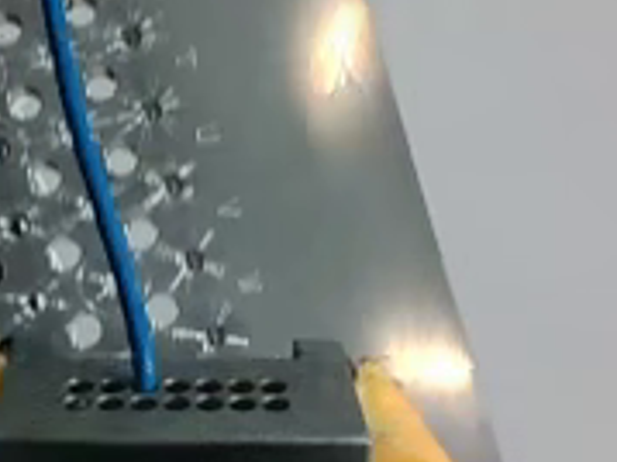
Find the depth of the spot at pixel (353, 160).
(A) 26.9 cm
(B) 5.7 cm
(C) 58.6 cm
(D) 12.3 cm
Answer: (A) 26.9 cm
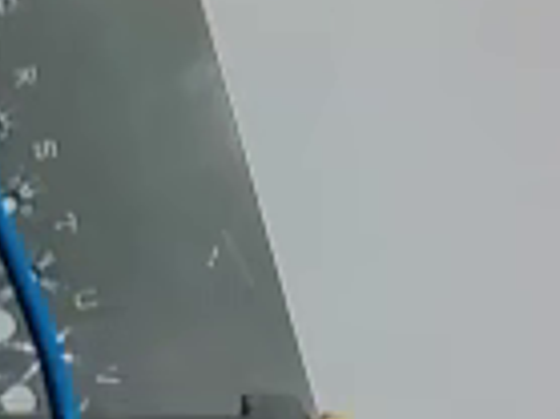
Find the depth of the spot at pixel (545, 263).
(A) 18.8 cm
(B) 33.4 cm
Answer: (B) 33.4 cm
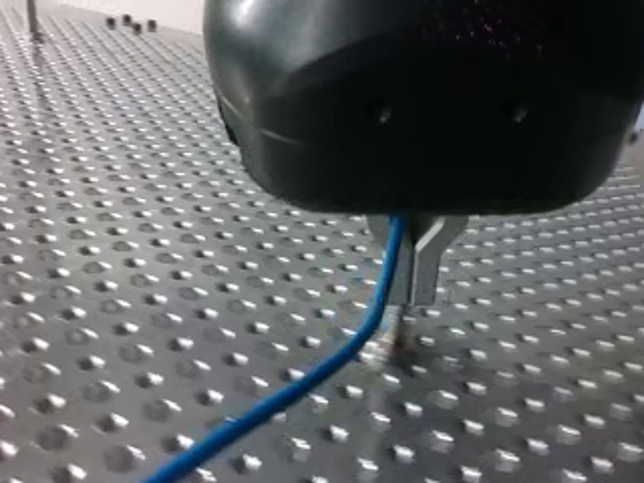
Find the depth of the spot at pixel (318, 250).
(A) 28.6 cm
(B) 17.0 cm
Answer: (A) 28.6 cm
